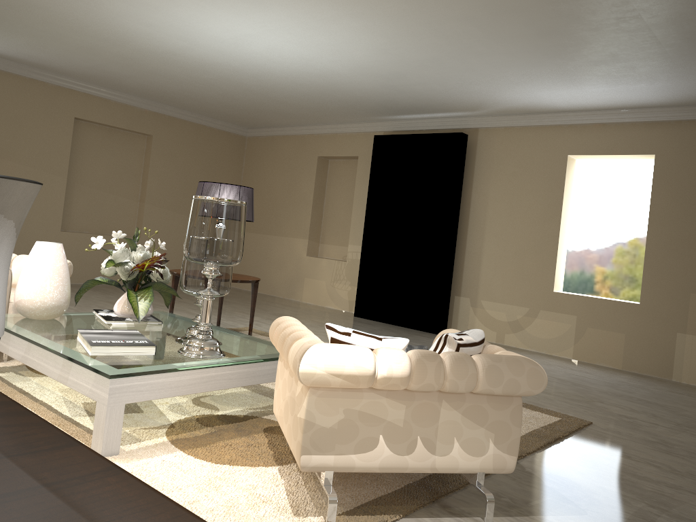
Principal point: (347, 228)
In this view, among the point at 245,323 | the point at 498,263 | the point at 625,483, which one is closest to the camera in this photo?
the point at 625,483

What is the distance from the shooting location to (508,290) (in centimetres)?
613

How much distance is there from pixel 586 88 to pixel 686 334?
7.35ft

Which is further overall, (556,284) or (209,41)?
(556,284)

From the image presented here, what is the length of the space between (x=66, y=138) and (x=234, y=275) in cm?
357

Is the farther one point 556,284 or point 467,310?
point 467,310

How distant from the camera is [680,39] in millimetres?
3786

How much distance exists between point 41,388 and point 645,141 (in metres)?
5.11

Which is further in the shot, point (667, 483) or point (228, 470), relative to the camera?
point (667, 483)

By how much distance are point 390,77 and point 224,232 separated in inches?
129

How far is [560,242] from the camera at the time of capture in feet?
19.3

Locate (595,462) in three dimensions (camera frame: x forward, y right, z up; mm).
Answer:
(2735, 1122, -1062)

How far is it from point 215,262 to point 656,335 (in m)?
4.29

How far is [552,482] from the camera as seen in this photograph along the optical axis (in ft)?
7.97

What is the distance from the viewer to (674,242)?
520 centimetres

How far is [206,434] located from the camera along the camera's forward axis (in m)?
2.49

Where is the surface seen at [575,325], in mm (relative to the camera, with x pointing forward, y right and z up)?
(5681, 2146, -911)

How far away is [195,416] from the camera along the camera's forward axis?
270cm

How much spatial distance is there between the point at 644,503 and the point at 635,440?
93 cm

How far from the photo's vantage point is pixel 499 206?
6.28m

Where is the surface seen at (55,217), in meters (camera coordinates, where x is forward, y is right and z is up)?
(6.91, -3.36, 0.13)

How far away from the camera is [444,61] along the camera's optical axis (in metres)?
4.75

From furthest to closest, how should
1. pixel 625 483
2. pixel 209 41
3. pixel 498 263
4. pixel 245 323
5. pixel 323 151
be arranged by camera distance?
1. pixel 323 151
2. pixel 498 263
3. pixel 245 323
4. pixel 209 41
5. pixel 625 483
